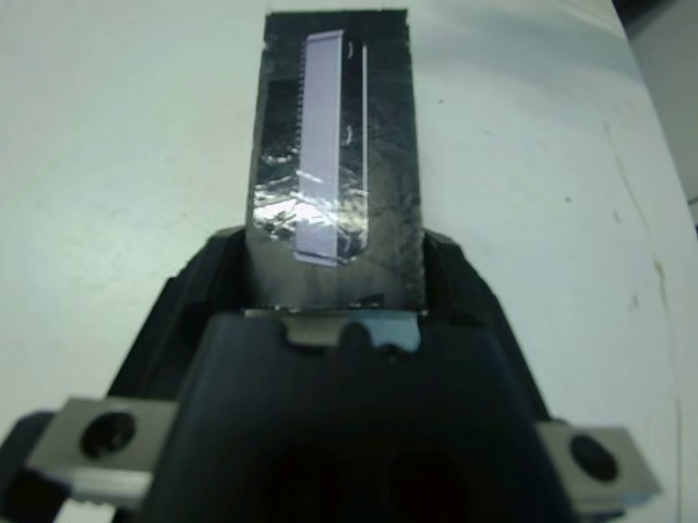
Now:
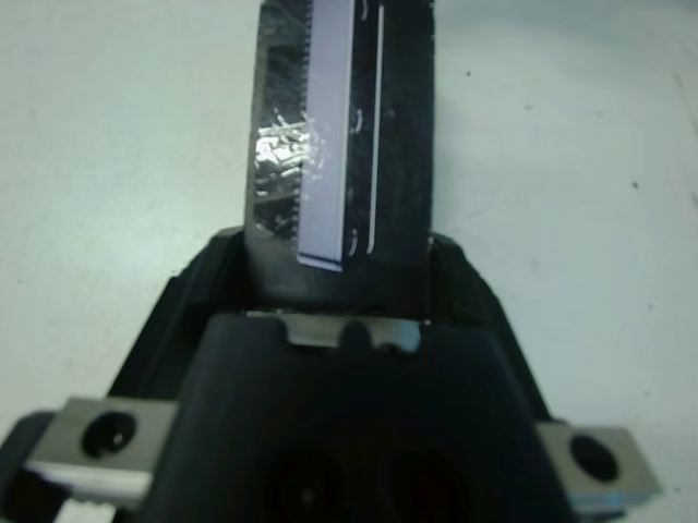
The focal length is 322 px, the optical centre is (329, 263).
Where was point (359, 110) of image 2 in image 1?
[349, 126]
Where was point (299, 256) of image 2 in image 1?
moved
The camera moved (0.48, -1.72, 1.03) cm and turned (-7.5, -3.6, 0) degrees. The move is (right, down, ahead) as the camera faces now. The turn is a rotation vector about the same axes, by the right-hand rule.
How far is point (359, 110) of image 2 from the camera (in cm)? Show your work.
In image 1: (349, 126)
Lens distortion: small
Corrected for the turn = (349, 126) rotated by (7.5, 3.6, 0) degrees = (372, 72)
Shift in y = 72 - 110 = -38 px
Pixels from centre = 72 - 263 = -191 px
Depth = (focal length * move down - pixels from centre * move ahead) / shift = (322 * (-1.72) - (-191) * 1.03) / (-38) = (-553.84 - (-196.73)) / (-38) = -357.11 / (-38) = 9.4 cm
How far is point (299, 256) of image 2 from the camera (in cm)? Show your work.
In image 1: it moved, so can't triangulate
Estimated depth ~ 9.8 cm
